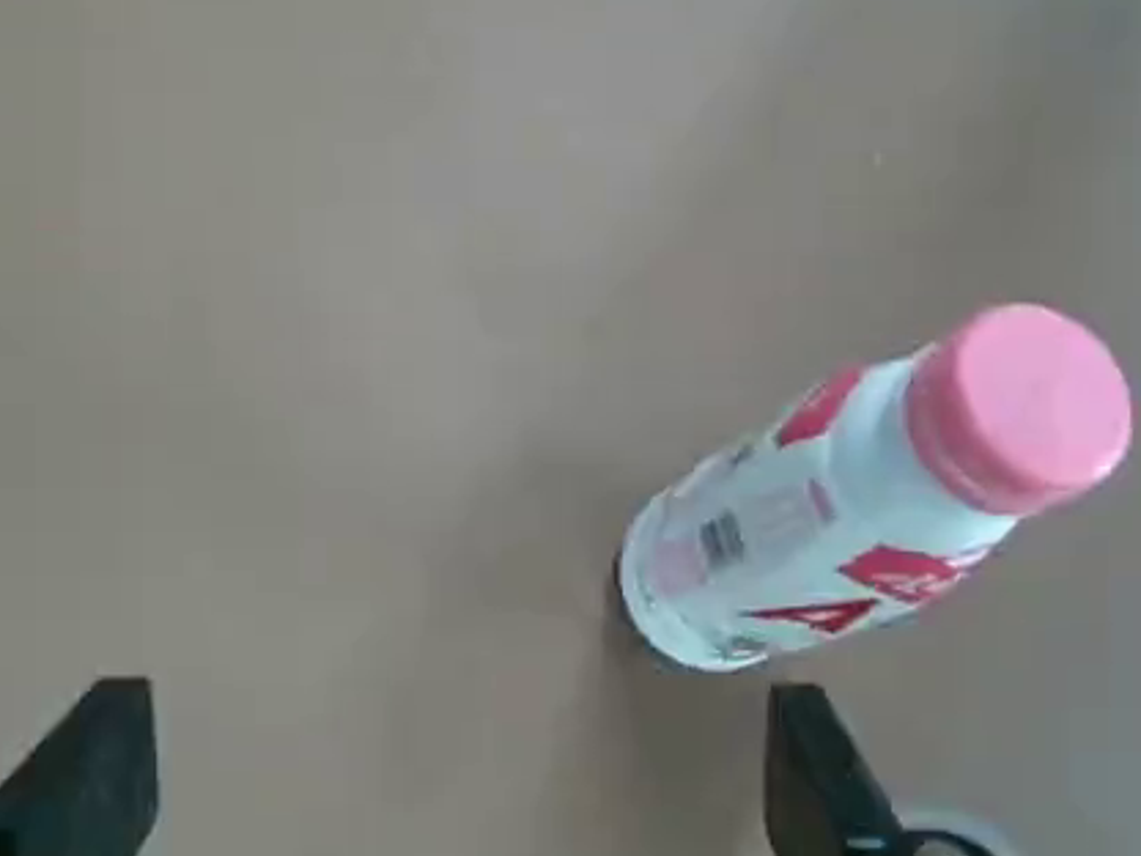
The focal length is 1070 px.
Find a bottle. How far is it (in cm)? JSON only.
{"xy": [837, 519], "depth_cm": 24.6}
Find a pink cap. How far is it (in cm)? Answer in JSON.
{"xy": [1021, 410], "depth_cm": 20.8}
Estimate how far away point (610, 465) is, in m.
0.40
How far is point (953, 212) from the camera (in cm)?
47.8
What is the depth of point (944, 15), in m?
0.52
